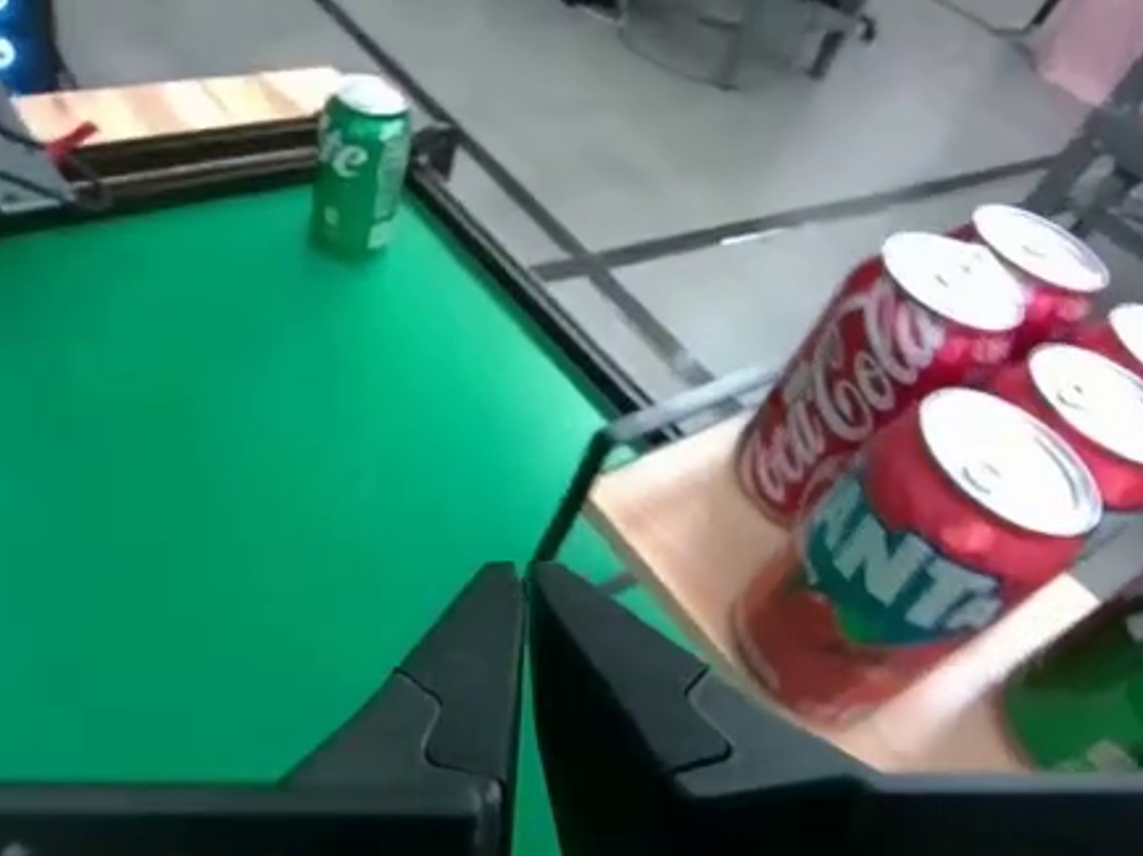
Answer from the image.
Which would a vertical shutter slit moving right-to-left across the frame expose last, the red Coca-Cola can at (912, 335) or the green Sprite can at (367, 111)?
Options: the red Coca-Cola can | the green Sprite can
the green Sprite can
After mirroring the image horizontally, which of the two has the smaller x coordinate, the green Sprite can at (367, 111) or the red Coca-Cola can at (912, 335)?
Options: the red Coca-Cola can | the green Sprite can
the red Coca-Cola can
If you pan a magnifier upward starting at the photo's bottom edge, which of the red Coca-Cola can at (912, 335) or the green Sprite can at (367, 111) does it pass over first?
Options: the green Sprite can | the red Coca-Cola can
the red Coca-Cola can
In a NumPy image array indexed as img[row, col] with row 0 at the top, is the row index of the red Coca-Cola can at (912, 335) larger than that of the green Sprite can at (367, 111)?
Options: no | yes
yes
